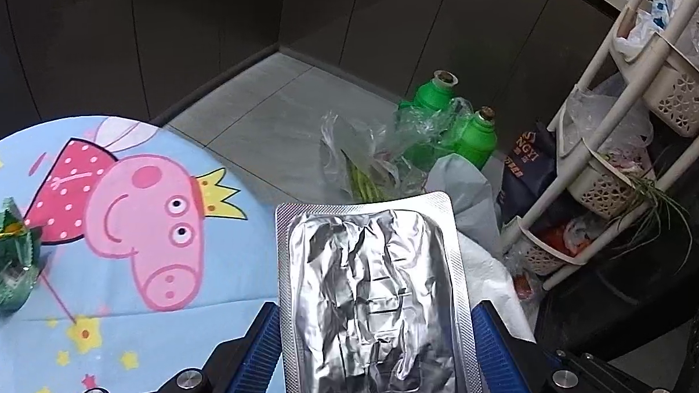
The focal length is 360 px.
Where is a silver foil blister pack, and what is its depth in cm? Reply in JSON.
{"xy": [380, 363], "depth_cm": 10.7}
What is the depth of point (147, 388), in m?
0.18
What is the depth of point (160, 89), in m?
0.91
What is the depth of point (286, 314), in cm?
11.4
